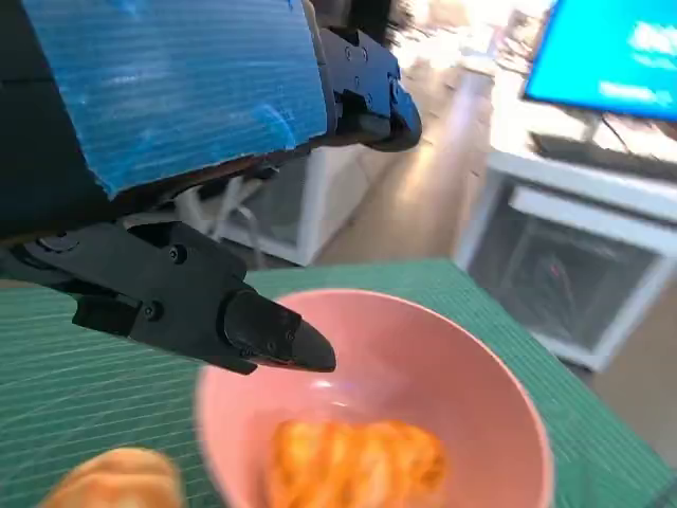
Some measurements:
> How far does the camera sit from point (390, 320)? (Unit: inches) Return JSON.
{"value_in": 12.8}
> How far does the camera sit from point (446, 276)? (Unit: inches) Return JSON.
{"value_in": 21.8}
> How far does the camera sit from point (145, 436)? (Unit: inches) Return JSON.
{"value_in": 11.4}
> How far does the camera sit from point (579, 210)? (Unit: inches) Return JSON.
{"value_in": 39.9}
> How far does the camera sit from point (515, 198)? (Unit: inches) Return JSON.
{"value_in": 42.0}
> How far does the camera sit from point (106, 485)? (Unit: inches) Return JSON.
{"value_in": 8.2}
